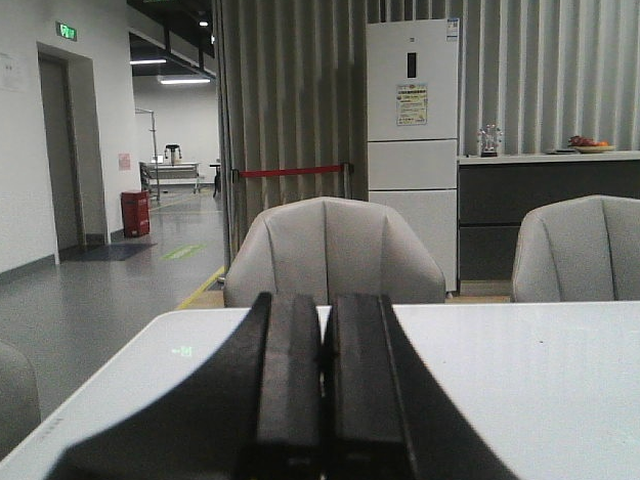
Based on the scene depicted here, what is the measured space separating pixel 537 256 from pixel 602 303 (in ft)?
0.567

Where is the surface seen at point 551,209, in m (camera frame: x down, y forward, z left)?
(-0.069, 1.116, -0.513)

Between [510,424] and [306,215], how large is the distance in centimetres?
76.6

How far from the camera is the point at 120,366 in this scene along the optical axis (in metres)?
0.714

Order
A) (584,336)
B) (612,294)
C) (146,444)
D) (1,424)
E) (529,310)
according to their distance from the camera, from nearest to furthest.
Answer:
1. (146,444)
2. (1,424)
3. (584,336)
4. (529,310)
5. (612,294)

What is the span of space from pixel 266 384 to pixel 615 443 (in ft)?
1.717

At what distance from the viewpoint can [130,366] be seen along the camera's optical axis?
0.713 meters

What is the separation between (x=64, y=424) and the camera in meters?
0.566

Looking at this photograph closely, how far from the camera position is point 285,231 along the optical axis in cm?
118.5

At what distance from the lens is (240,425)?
0.075m

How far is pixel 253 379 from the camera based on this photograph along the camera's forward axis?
85 millimetres

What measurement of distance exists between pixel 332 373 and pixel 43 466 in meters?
0.518

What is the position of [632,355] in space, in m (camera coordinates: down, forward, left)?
(0.154, 0.683, -0.418)

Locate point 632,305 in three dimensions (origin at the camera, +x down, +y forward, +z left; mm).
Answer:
(114, 890, -547)

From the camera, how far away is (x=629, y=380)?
2.013 feet

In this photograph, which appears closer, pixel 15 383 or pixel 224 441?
pixel 224 441

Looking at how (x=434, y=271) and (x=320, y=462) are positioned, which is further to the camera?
(x=434, y=271)

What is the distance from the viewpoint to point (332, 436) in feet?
0.245

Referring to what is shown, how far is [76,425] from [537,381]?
20.98 inches

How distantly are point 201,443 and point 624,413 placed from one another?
597 mm

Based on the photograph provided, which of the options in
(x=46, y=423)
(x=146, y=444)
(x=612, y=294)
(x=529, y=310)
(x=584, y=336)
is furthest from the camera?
(x=612, y=294)

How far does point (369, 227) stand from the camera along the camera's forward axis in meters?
1.199

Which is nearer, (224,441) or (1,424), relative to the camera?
(224,441)
